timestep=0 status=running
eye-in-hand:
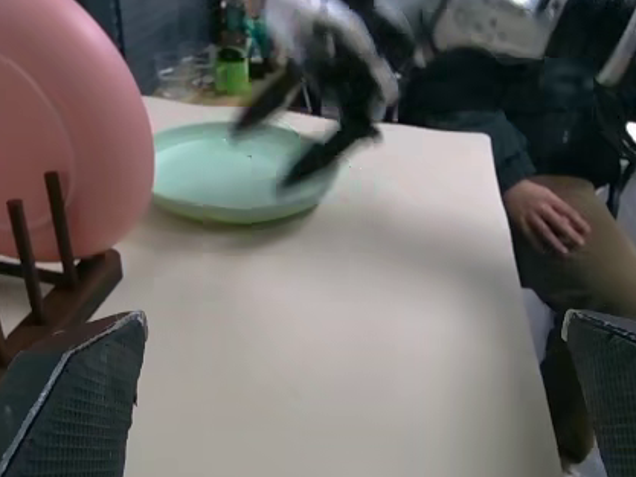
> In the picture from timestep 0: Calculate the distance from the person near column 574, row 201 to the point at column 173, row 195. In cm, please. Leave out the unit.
74
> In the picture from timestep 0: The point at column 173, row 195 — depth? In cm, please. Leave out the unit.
48
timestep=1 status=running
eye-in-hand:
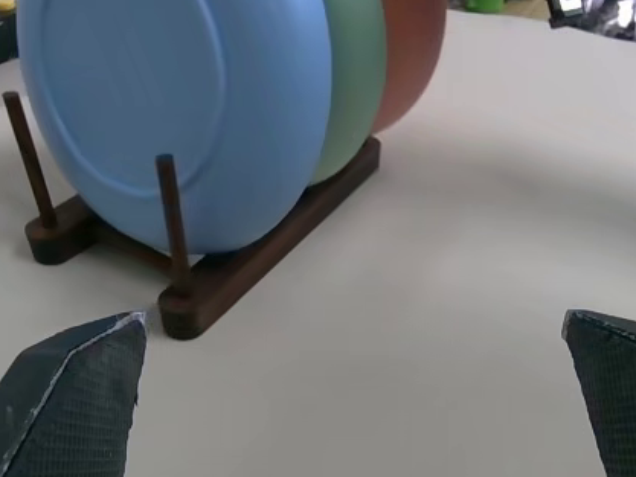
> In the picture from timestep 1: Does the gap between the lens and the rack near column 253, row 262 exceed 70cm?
nope
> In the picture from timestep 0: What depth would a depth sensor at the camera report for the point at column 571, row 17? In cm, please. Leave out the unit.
39
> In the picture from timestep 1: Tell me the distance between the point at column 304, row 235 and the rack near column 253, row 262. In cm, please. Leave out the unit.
5
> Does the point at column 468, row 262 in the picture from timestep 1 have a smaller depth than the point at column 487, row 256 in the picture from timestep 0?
yep
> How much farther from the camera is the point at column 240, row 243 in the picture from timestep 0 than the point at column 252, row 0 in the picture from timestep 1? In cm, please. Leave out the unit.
24
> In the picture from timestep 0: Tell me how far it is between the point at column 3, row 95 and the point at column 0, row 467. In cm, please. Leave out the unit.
31
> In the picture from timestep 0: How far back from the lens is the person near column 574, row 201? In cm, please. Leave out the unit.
99
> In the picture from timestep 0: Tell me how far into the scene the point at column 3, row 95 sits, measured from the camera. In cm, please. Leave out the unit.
32
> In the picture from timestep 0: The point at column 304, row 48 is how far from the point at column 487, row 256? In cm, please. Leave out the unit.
22
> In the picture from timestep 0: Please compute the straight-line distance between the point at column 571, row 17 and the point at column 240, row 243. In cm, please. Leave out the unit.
28
